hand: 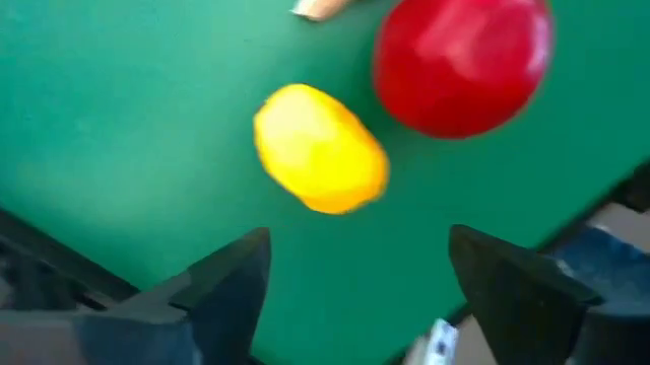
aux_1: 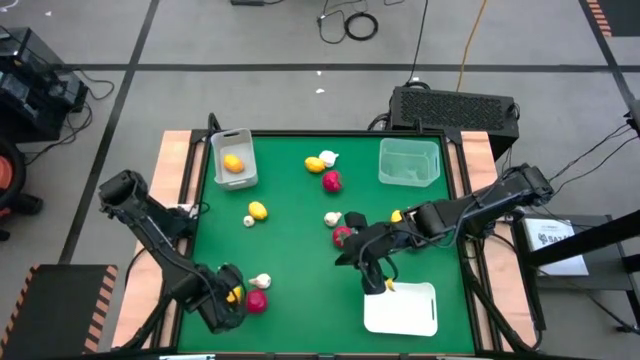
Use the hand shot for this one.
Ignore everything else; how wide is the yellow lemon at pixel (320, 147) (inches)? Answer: About 1.9 inches
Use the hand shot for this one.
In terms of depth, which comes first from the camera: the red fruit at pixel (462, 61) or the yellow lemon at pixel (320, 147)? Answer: The red fruit
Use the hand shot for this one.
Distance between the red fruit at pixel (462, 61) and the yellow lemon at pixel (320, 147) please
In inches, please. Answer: About 2.6 inches
